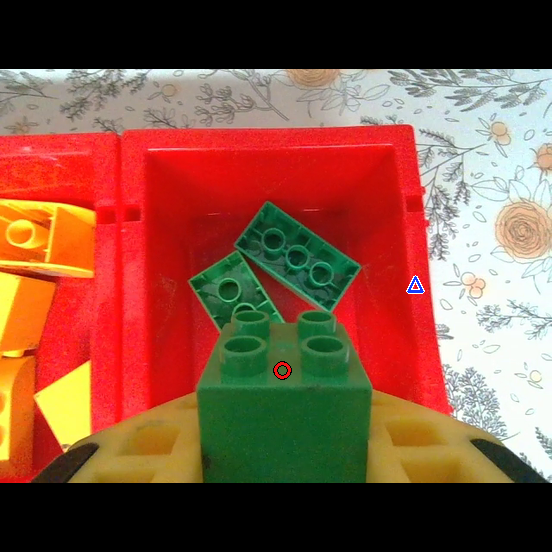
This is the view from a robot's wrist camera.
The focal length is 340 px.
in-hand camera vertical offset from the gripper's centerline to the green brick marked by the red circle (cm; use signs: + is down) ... -2.7
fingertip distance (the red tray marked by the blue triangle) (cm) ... 7.2
